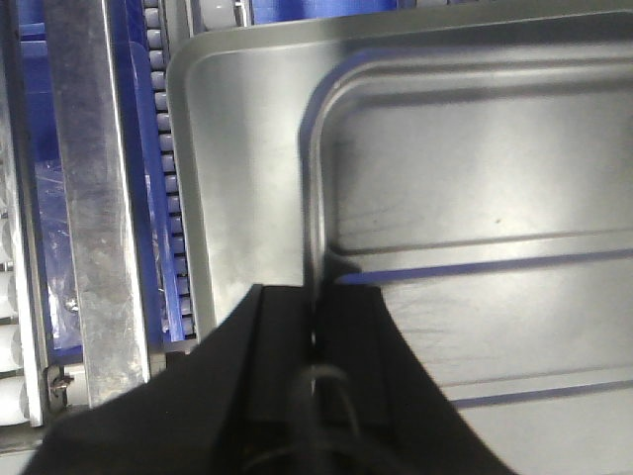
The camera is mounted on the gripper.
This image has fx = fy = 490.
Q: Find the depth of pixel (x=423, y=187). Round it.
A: 16 cm.
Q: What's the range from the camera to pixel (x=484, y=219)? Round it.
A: 17 cm.
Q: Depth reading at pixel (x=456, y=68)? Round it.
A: 15 cm.
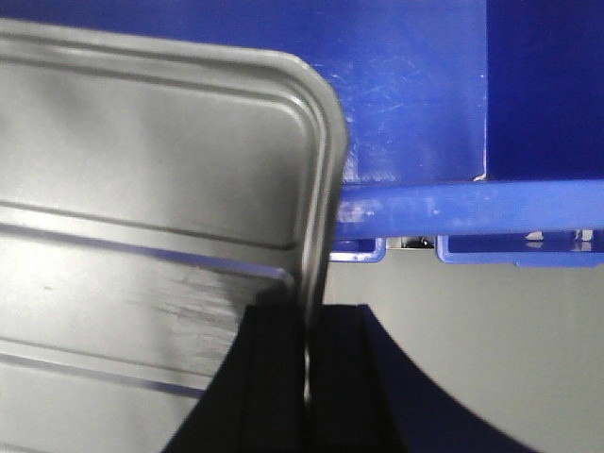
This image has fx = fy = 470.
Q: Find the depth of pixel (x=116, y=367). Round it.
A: 13 cm.
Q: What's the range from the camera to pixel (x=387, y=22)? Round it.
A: 32 cm.
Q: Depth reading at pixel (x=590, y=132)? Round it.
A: 23 cm.
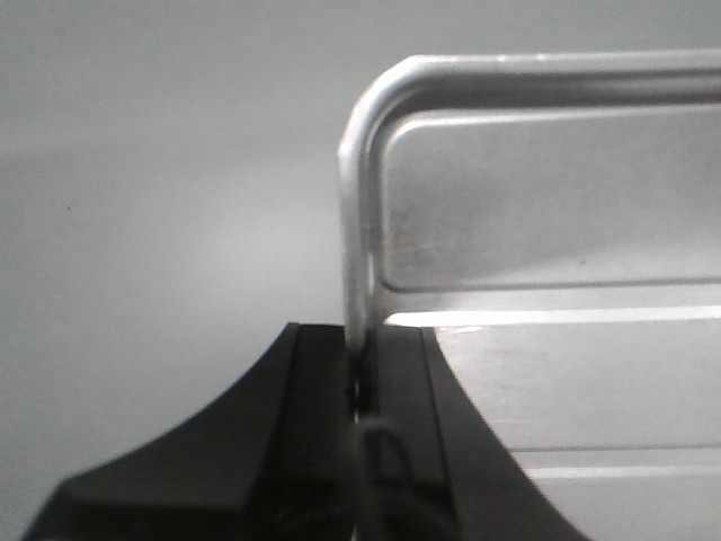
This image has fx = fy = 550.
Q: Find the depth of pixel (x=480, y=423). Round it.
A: 8 cm.
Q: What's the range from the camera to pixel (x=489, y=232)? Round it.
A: 14 cm.
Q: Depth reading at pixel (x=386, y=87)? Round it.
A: 12 cm.
